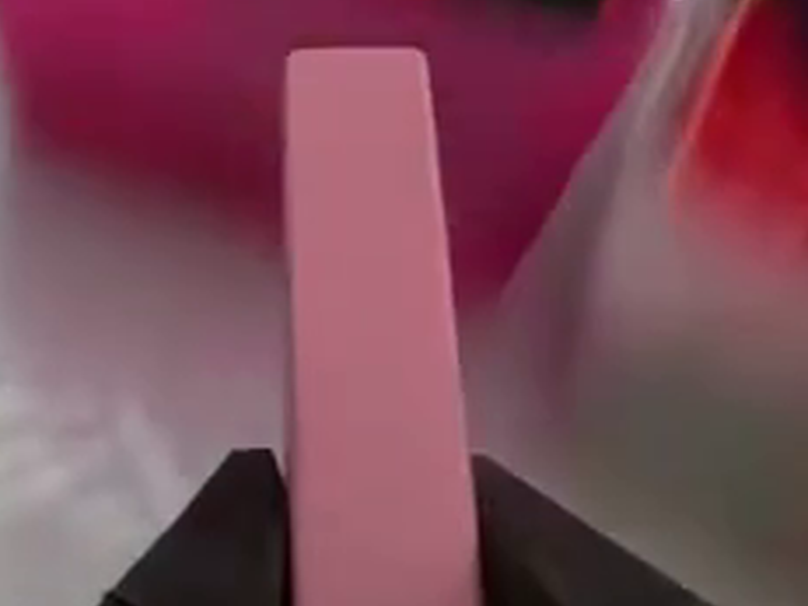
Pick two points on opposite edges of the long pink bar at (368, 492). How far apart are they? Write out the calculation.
Real size ~ 1.5 cm
Opposite edges: (288, 495), (474, 490)
Size in the image = sqrt((474 - 288)**2 + (495 - 490)**2) = 186 px
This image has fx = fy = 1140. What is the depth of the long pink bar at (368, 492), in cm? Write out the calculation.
Distance = focal length * real size / size in the image = 1140 * 1.5 / 186 = 9.2 cm
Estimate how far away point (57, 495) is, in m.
0.186
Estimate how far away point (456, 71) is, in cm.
17.5
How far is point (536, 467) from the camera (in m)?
0.195
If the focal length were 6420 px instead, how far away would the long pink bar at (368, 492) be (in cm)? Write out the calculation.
Distance = focal length * real size / size in the image = 6420 * 1.5 / 186 = 51.8 cm
